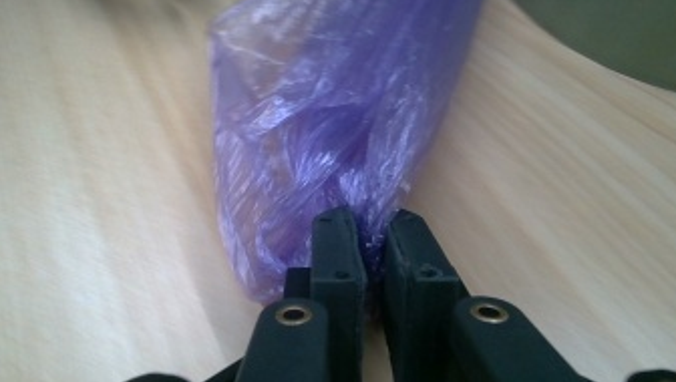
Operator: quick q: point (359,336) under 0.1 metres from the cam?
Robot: Yes.
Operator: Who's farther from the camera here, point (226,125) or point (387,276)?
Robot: point (226,125)
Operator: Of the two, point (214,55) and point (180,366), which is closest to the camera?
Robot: point (180,366)
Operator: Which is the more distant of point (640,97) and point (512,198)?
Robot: point (640,97)
